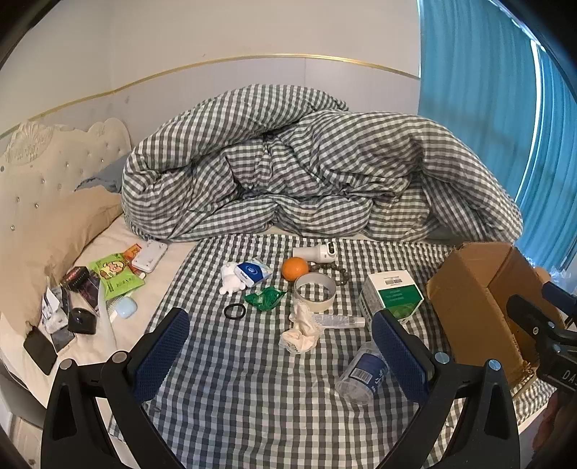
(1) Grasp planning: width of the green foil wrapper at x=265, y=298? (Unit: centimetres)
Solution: approximately 7 cm
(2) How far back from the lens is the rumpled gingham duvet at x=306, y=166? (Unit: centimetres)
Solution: approximately 51 cm
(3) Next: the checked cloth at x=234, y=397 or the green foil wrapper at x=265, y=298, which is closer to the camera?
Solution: the checked cloth
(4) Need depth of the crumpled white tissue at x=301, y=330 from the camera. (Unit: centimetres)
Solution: approximately 34 cm
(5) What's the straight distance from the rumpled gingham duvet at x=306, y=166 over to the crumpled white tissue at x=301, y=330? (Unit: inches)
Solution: approximately 15 in
